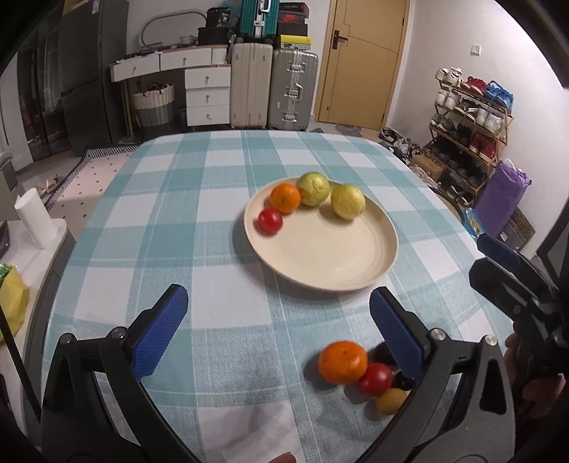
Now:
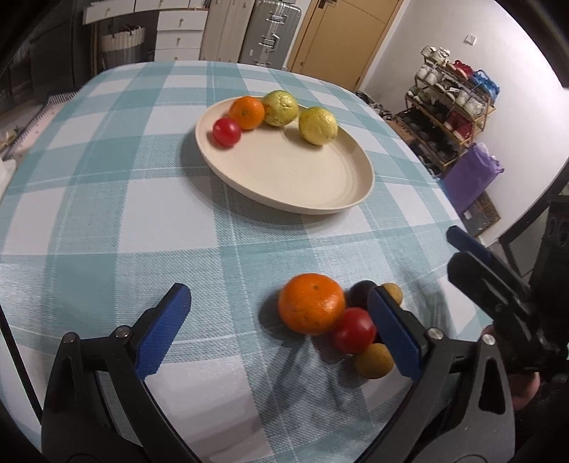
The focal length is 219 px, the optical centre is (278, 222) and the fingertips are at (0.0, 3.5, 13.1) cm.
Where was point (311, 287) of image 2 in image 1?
[341, 352]
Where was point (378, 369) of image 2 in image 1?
[394, 407]
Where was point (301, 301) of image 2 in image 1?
[333, 361]
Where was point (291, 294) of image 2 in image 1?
[327, 356]
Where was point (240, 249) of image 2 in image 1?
[289, 323]
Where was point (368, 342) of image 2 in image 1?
[386, 388]
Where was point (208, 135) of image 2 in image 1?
[254, 223]
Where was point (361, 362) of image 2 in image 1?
[380, 402]
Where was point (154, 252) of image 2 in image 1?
[221, 328]
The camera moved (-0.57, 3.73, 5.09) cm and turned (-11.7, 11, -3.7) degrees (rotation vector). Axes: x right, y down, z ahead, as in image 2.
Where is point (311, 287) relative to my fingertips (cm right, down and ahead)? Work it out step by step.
Match in image 1: (341, 352)
Lens distortion: too large to triangulate
Depth by eye ≈ 13.0 cm
Right of the camera = (x - centre x) * depth / focal length = (311 - 278) * 13.0 / 219 = 2.0 cm
Down from the camera = (y - centre y) * depth / focal length = (287 - 222) * 13.0 / 219 = 3.9 cm
Offset = (right, down, depth) - fingertips = (2.0, 3.9, 13.0) - (0.0, 3.5, 13.1) = (2.0, 0.4, -0.1) cm
Between the fingers? maybe
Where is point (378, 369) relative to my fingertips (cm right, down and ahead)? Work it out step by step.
Match in image 1: (394, 407)
Lens distortion: too large to triangulate
Depth by eye ≈ 11.3 cm
Right of the camera ≈ 6.9 cm
Down from the camera ≈ 10.1 cm
Offset = (right, down, depth) - fingertips = (6.9, 10.1, 11.3) - (0.0, 3.5, 13.1) = (6.9, 6.6, -1.8) cm
Between the fingers? no
